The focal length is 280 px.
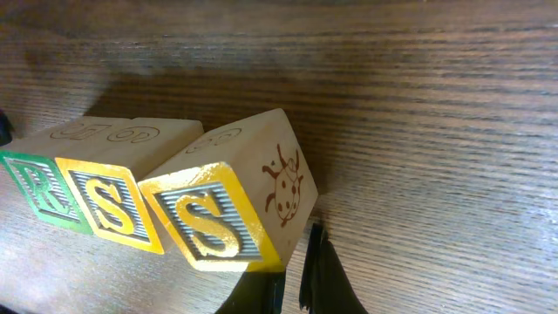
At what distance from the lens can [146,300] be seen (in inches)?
7.04

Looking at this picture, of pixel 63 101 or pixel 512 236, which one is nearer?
pixel 512 236

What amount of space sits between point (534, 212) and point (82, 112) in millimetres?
151

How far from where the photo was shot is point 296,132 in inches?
3.20

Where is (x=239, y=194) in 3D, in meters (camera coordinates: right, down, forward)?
(-0.008, 0.008, 0.059)

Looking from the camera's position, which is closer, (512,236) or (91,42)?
(512,236)

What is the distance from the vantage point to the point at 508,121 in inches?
2.40

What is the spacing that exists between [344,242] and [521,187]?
0.05m

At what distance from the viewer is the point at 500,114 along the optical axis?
0.200ft

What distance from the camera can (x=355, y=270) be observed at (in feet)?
0.32

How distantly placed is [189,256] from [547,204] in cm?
8.9

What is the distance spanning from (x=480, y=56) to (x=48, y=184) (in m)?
0.12

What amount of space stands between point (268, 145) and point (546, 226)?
70 mm

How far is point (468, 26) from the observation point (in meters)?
0.06

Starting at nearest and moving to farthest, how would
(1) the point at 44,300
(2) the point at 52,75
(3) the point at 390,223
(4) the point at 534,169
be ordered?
(4) the point at 534,169, (3) the point at 390,223, (2) the point at 52,75, (1) the point at 44,300

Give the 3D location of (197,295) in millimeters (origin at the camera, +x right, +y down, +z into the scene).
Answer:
(-42, 74, 150)

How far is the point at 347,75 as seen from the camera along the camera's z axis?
0.07 meters

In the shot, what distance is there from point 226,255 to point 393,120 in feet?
0.17

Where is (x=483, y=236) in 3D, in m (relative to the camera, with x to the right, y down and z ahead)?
(0.056, 0.022, 0.075)

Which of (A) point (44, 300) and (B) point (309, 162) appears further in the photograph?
(A) point (44, 300)

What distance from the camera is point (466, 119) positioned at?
0.06 m

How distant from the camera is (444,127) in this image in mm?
66

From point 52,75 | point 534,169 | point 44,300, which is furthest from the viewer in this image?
point 44,300
